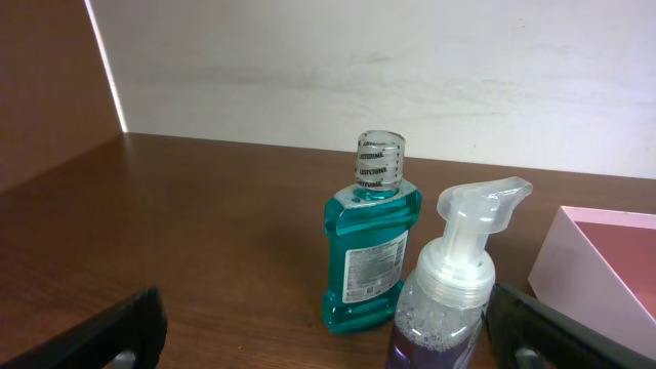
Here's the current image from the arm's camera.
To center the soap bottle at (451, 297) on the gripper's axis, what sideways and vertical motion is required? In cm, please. 6 cm right; 6 cm down
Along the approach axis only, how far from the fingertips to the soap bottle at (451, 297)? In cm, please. Around 6 cm
